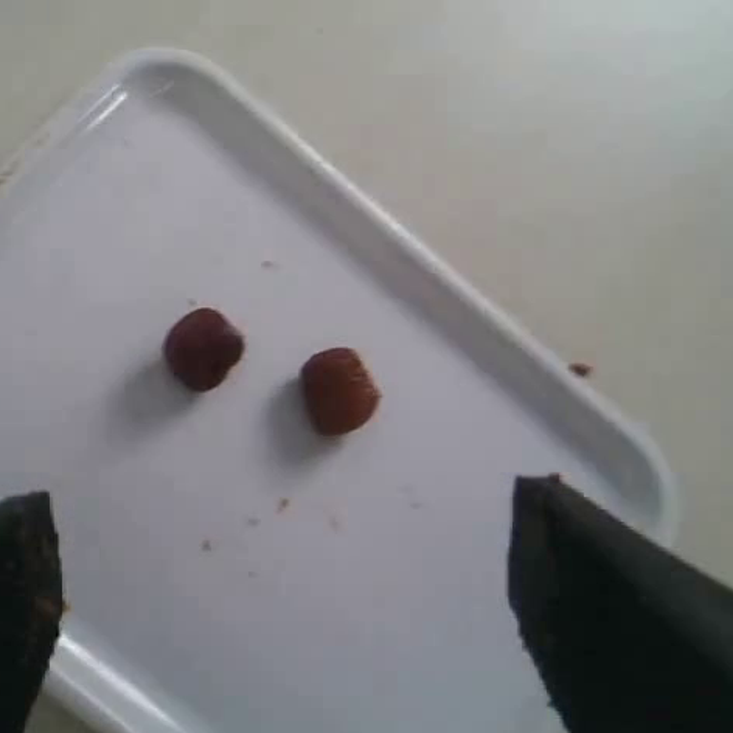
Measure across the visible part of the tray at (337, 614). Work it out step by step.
True size ≈ 19.5 cm
Edges: (56, 691), (431, 252)
Apparent size = √((431 - 56)² + (691 - 252)²) = 577 px
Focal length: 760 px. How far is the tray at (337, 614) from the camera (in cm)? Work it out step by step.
Distance = focal length · true size / apparent size = 760 · 19.5 / 577 = 25.7 cm
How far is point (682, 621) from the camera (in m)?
0.076
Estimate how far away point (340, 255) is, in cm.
28.4
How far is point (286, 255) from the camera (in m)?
0.280
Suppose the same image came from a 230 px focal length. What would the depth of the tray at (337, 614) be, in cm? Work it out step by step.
Distance = focal length · true size / apparent size = 230 · 19.5 / 577 = 7.8 cm
